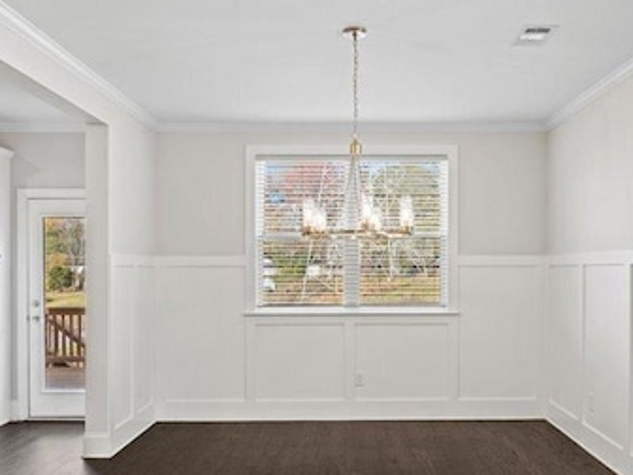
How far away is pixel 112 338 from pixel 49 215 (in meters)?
1.94

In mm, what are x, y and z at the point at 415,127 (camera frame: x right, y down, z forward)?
(878, -968, 6796)

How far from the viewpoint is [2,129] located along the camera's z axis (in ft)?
23.2

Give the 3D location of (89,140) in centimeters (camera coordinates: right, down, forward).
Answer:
(-161, -69, 567)

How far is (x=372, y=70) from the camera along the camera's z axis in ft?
16.4

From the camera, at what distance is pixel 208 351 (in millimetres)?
6843

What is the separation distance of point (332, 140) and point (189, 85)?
1766 millimetres

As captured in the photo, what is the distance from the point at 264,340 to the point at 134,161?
6.16ft

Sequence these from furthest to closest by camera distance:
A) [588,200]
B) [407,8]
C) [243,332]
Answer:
[243,332], [588,200], [407,8]

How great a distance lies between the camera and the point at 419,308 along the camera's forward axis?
6.84 m

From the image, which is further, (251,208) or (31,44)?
(251,208)

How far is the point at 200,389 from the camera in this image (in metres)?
6.84

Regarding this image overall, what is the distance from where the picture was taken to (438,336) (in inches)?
266

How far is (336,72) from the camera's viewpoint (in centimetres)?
506

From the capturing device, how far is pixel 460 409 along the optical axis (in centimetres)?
671

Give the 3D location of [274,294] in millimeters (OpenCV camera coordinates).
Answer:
(-373, 519, 6939)

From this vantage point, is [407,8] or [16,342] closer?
[407,8]

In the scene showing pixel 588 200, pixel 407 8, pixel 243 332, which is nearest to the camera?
pixel 407 8

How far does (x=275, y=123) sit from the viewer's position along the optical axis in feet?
22.2

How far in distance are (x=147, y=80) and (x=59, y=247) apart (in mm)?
2429

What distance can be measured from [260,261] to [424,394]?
1.88 metres

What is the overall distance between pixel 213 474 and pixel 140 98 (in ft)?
9.21

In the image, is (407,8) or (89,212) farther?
(89,212)
